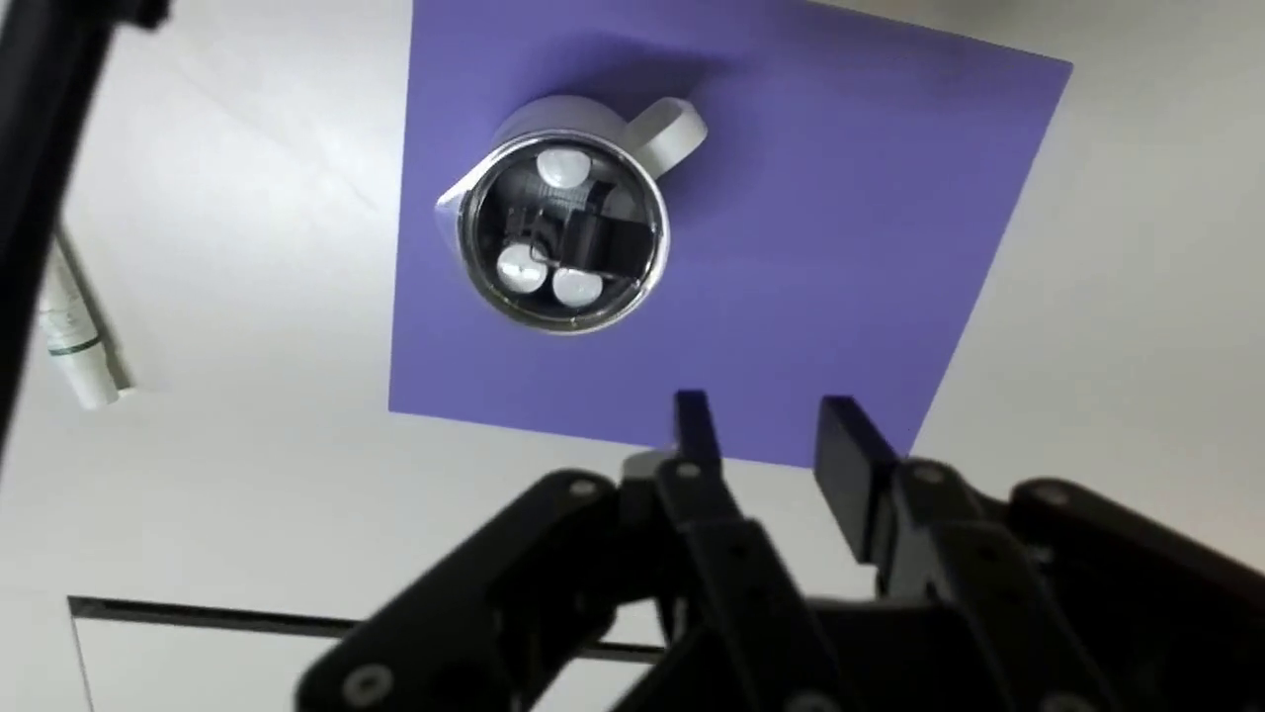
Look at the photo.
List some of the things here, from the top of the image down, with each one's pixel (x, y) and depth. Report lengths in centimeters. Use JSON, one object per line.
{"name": "white mug", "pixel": [570, 142], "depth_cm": 27.7}
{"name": "white marker", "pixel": [559, 168], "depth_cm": 28.4}
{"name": "purple paper sheet", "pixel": [840, 221], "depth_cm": 39.6}
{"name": "white marker", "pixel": [518, 270], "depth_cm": 30.5}
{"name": "white marker", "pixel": [573, 288], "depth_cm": 30.6}
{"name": "white marker", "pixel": [74, 343], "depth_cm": 38.3}

